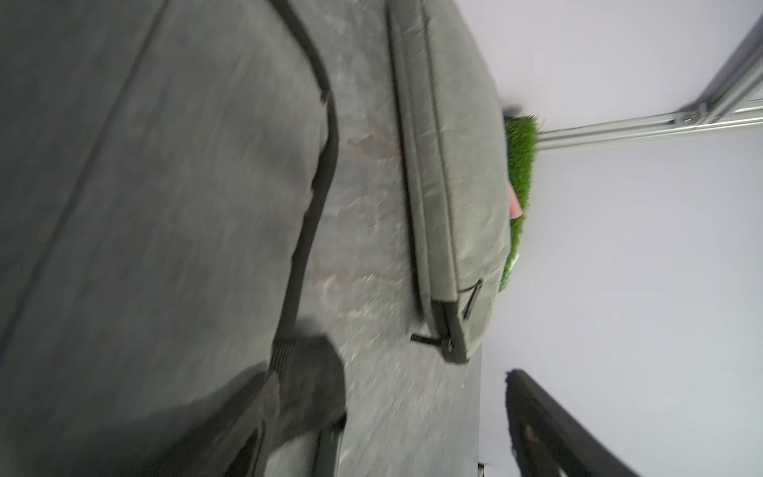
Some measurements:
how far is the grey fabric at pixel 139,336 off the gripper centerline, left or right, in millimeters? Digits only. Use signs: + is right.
-61
